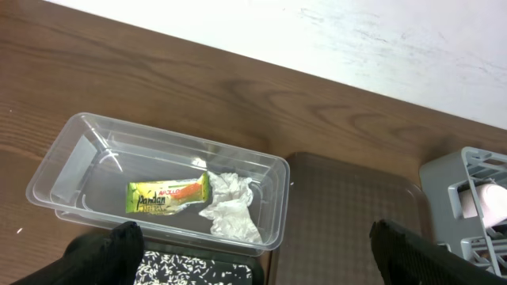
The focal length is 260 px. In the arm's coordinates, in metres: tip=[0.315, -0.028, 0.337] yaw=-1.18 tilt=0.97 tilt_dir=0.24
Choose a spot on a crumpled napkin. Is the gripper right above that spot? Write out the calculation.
Crumpled napkin: pixel (229, 207)
Where the gripper would land: (204, 270)
Offset right in the image ≈ 0.026 m
Offset up in the image ≈ 0.088 m
Image right, in the arm's axes = (cos(yaw), sin(yaw)) = (cos(-1.18), sin(-1.18)) = (0.381, -0.925)
Image up, in the arm's axes = (-sin(yaw), cos(yaw)) = (0.925, 0.381)
Move = offset right × image right + offset up × image up = 0.026 × (0.381, -0.925) + 0.088 × (0.925, 0.381) = (0.091, 0.009) m
Goal = tip + move = (0.315, -0.028) + (0.091, 0.009) = (0.406, -0.019) m
Length of the move = √(0.091² + 0.009²) = 0.091 m
Lined up (within 0.02 m)? 0.091 ≥ 0.02, so no
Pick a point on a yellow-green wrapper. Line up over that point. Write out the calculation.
Yellow-green wrapper: pixel (168, 196)
Where the gripper would land: (204, 270)
Offset right in the image ≈ -0.070 m
Offset up in the image ≈ 0.107 m
Image right, in the arm's axes = (cos(yaw), sin(yaw)) = (cos(-1.18), sin(-1.18)) = (0.381, -0.925)
Image up, in the arm's axes = (-sin(yaw), cos(yaw)) = (0.925, 0.381)
Move = offset right × image right + offset up × image up = -0.070 × (0.381, -0.925) + 0.107 × (0.925, 0.381) = (0.072, 0.106) m
Goal = tip + move = (0.315, -0.028) + (0.072, 0.106) = (0.387, 0.078) m
Length of the move = √(0.072² + 0.106²) = 0.128 m
Lined up before the move (within 0.02 m)? 0.128 ≥ 0.02, so no
